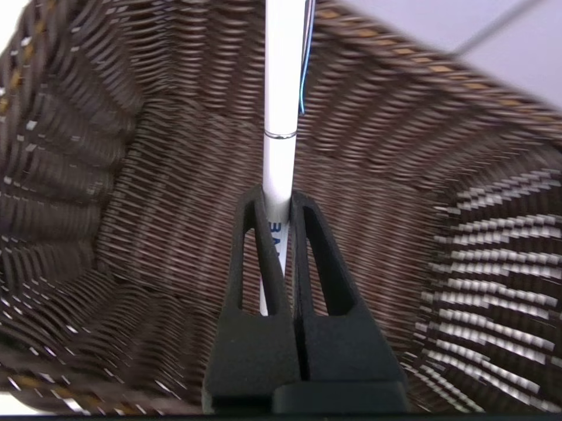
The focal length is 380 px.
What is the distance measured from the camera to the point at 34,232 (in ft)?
0.54

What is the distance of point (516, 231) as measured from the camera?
24.7 cm

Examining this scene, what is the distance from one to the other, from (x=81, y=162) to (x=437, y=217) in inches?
9.71

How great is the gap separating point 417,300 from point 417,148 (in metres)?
0.11

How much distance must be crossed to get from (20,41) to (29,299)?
0.11 meters

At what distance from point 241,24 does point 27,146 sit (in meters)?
0.12

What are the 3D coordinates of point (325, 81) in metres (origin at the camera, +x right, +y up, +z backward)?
(0.024, 0.072, -0.214)

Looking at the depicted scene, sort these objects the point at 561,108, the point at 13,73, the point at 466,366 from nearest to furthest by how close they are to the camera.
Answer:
1. the point at 13,73
2. the point at 561,108
3. the point at 466,366

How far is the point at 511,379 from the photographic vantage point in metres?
0.22

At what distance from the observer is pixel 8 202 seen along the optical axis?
14.3 centimetres

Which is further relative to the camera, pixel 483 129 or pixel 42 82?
pixel 483 129

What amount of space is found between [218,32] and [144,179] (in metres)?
0.10

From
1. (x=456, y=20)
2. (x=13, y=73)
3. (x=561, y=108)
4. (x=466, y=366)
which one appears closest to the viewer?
(x=13, y=73)

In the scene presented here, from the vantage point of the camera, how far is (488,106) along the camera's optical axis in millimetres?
205

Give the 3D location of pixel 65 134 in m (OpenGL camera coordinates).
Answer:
(-0.103, 0.036, -0.170)

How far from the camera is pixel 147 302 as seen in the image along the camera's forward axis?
0.708 ft

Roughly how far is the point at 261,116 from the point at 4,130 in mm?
155

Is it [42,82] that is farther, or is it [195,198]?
[195,198]

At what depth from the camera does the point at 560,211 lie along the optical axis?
23.0 cm

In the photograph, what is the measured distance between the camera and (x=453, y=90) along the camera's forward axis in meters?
0.20

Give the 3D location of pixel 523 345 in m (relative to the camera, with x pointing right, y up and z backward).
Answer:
(0.136, -0.076, -0.223)

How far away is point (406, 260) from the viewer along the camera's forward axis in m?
0.28
